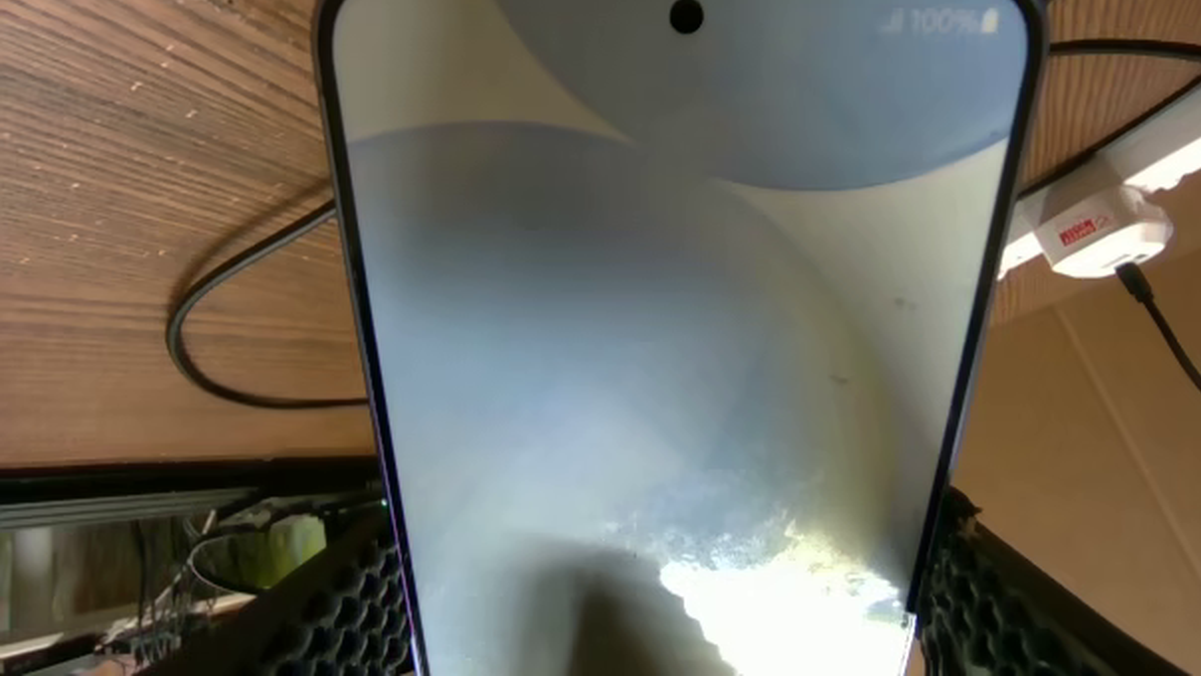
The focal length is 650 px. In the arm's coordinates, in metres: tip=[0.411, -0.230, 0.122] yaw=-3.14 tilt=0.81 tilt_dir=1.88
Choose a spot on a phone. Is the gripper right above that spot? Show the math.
Phone: pixel (679, 158)
Where the gripper would land: (631, 547)
Offset right in the image ≈ 0.016 m
Offset up in the image ≈ 0.043 m
Image right, in the arm's axes = (cos(yaw), sin(yaw)) = (cos(-3.14), sin(-3.14)) = (-1.000, -0.002)
Image up, in the arm's axes = (-sin(yaw), cos(yaw)) = (0.002, -1.000)
Move = offset right × image right + offset up × image up = 0.016 × (-1.000, -0.002) + 0.043 × (0.002, -1.000) = (-0.016, -0.043) m
Goal = tip + move = (0.411, -0.230) + (-0.016, -0.043) = (0.395, -0.273) m
Length of the move = √((-0.016)² + (-0.043)²) = 0.046 m
Lined up (within 0.02 m)? 0.046 ≥ 0.02, so no
